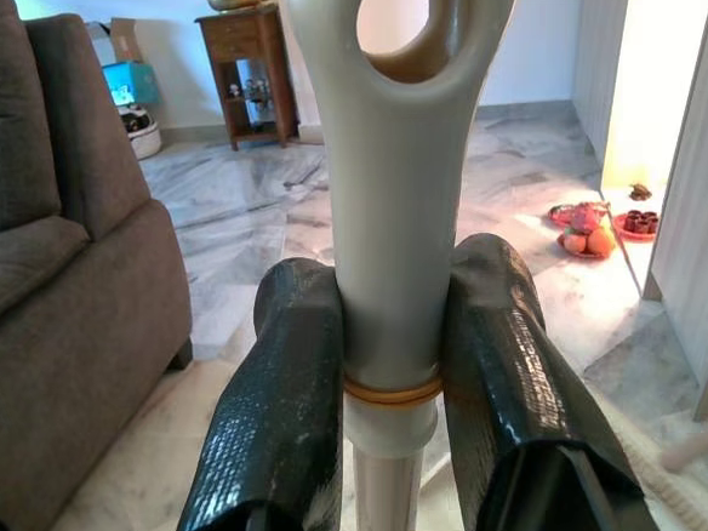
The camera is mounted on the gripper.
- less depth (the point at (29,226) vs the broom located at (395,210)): broom located at (395,210)
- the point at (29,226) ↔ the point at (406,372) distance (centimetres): 93
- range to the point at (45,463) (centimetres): 82
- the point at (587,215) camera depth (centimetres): 138
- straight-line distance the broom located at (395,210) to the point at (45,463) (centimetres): 97
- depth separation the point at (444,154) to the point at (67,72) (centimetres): 79
